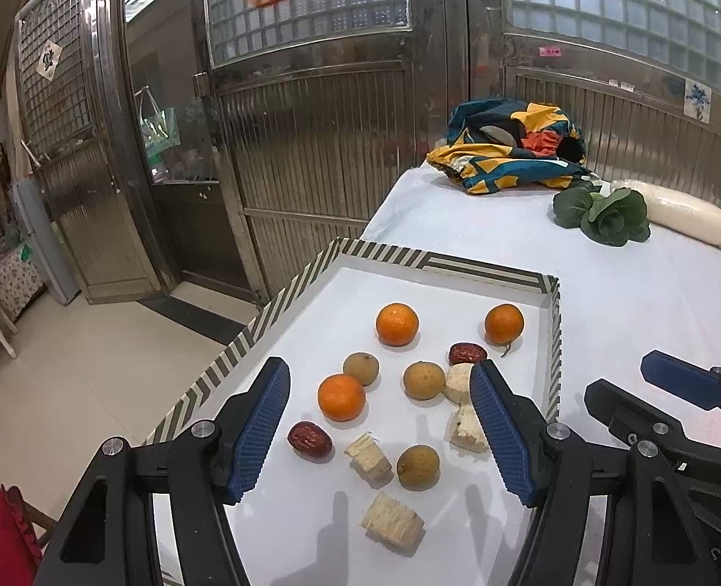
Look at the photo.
Compare the depth of the spot at (x=229, y=277) and the spot at (x=256, y=249); which is closer to the camera? -> For the spot at (x=229, y=277) versus the spot at (x=256, y=249), closer to the camera is the spot at (x=256, y=249).
Checking: how far is the spot at (x=382, y=232) from my camera right now? -> From the lens, the spot at (x=382, y=232) is about 43.7 cm away.
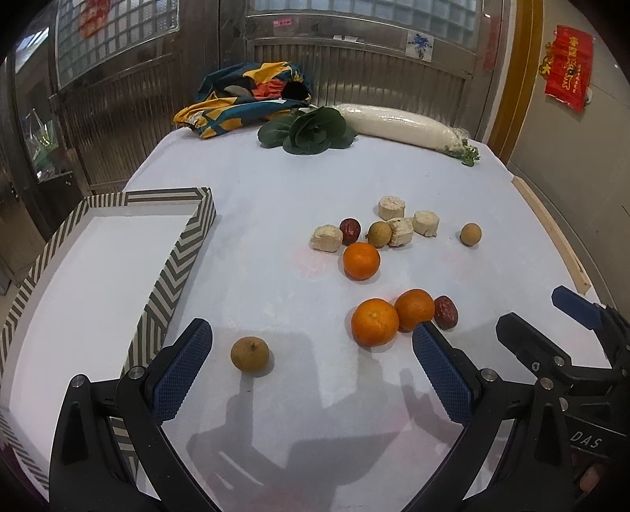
Compare the depth of the spot at (x=499, y=223) and the spot at (x=319, y=154); which is closer to the camera? -> For the spot at (x=499, y=223) versus the spot at (x=319, y=154), closer to the camera is the spot at (x=499, y=223).
Checking: how far is the spot at (x=460, y=106) from my camera right now? -> From the lens, the spot at (x=460, y=106) is about 52.5 cm away.
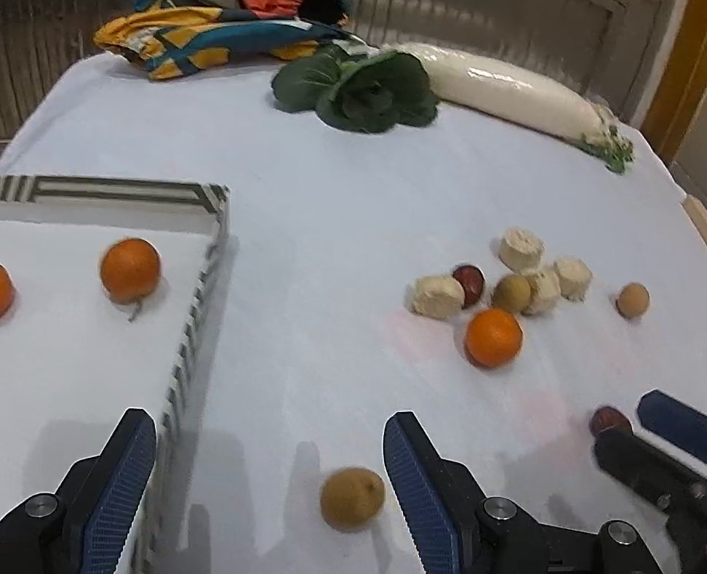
Compare the depth of the spot at (x=604, y=129) and the spot at (x=470, y=399); which is closer to the camera? -> For the spot at (x=604, y=129) versus the spot at (x=470, y=399), closer to the camera is the spot at (x=470, y=399).
Checking: how far is the spot at (x=246, y=32) from my camera right now? -> From the lens, the spot at (x=246, y=32) is about 42.6 cm away.
